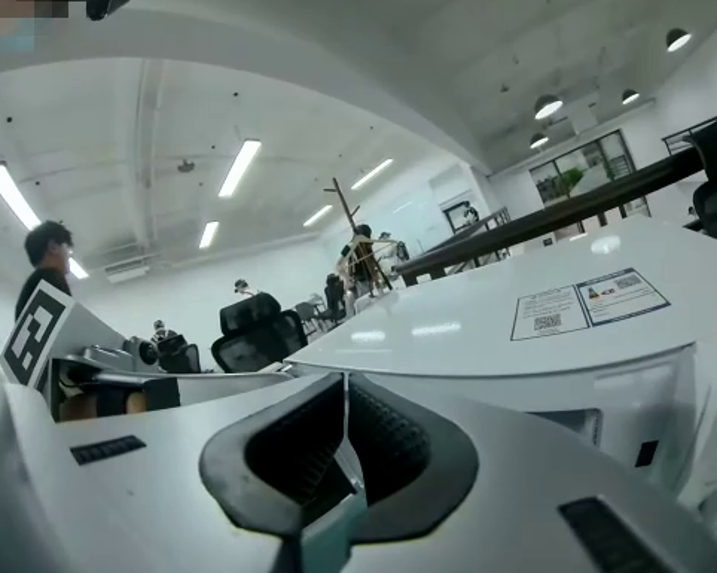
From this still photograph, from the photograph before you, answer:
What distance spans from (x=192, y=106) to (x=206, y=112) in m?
0.21

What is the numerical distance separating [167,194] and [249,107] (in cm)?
206.2

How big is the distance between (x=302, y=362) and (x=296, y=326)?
1.06 metres

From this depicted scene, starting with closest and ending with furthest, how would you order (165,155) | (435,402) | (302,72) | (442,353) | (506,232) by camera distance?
(435,402)
(442,353)
(506,232)
(302,72)
(165,155)

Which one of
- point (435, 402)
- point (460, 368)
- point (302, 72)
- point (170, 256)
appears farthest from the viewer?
point (170, 256)

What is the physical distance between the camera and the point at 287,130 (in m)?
2.91

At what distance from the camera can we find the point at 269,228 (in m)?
5.18

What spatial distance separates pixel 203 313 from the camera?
4196 mm

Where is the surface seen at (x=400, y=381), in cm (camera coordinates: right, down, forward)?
(3.0, 6.9, 15.6)

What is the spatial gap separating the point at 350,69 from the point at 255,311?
158.5cm

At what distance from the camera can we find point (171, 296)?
398.5 centimetres

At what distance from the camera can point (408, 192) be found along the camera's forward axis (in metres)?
4.88

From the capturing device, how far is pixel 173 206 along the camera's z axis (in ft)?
10.43

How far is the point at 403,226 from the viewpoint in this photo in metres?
5.05

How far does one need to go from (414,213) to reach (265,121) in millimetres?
3587

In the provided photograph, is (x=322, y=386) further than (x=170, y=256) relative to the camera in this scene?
No

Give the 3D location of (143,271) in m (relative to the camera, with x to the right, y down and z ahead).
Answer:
(-4.580, -0.190, 3.672)

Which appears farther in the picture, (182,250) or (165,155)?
(182,250)

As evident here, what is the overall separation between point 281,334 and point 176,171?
3411 mm

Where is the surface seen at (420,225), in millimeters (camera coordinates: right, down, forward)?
(1416, -1372, 4893)

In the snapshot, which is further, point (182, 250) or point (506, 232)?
point (182, 250)

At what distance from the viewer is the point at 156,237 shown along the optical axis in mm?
3627

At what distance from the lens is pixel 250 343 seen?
3.601ft
